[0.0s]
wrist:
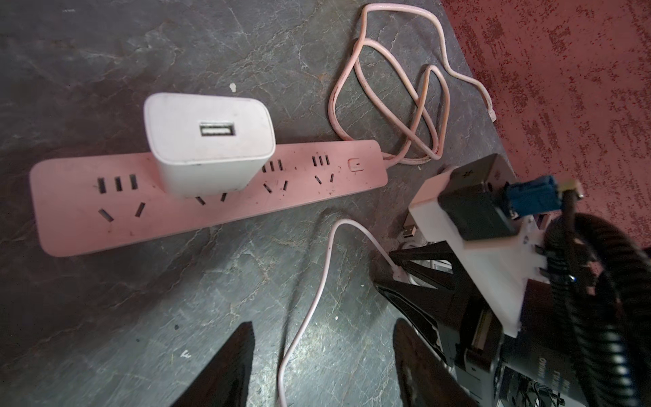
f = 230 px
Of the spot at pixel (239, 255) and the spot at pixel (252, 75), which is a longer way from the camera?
The spot at pixel (252, 75)
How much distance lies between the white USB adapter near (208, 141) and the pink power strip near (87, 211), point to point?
Roughly 3.1 in
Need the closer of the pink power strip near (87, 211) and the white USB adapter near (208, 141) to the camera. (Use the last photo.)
The white USB adapter
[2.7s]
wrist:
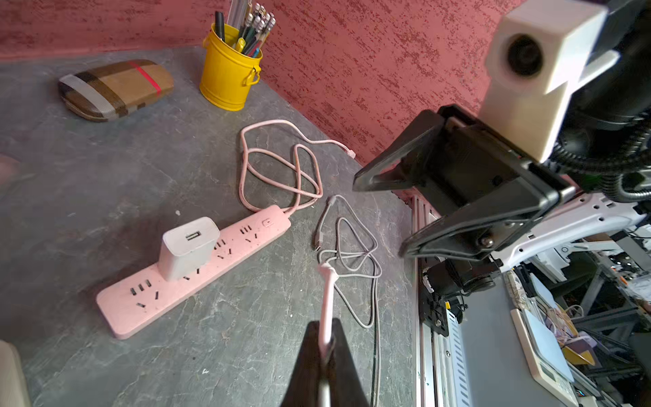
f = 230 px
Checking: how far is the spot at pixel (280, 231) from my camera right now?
Roughly 13.8 in
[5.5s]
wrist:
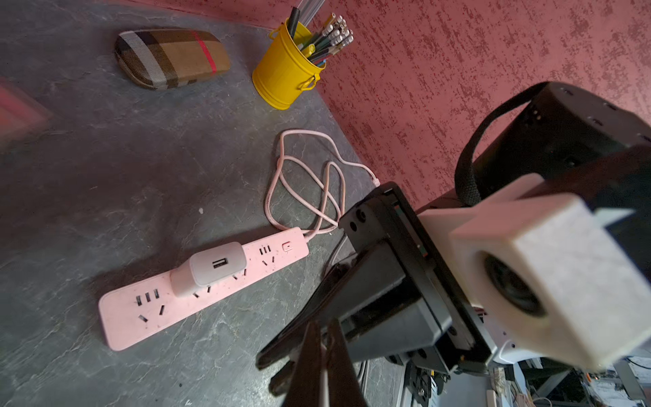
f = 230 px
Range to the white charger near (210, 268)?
Roughly 7.4 in
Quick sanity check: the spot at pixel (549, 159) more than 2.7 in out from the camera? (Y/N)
Y
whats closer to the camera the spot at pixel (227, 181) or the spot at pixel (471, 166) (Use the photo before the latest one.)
The spot at pixel (471, 166)
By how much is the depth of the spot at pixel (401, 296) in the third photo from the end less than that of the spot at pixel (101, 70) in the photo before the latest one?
4.9 in
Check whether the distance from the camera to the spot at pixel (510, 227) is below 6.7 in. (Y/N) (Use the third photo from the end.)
Y
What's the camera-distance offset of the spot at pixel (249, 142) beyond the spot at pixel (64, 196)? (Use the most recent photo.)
Roughly 7.0 in
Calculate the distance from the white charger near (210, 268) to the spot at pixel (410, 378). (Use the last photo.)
Roughly 17.6 in
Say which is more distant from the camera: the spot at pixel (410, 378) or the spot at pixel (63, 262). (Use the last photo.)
The spot at pixel (410, 378)
